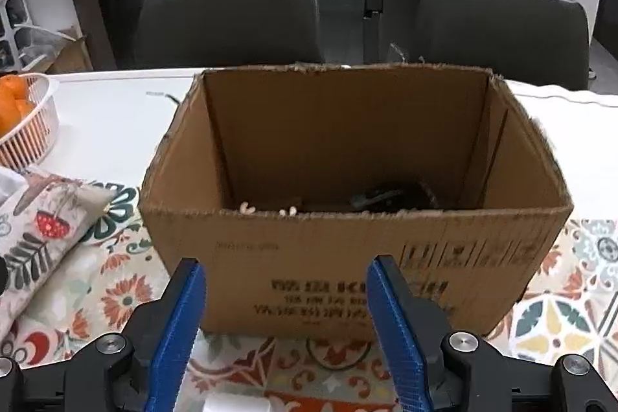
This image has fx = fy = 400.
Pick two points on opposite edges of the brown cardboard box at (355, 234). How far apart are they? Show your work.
Actual span ≈ 19.4 cm
Endpoints: (354, 68), (357, 337)
Span in pixels = √((357 - 354)² + (337 - 68)²) = 269 px
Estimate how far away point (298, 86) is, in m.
0.30
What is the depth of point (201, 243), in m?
0.20
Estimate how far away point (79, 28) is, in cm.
156.5
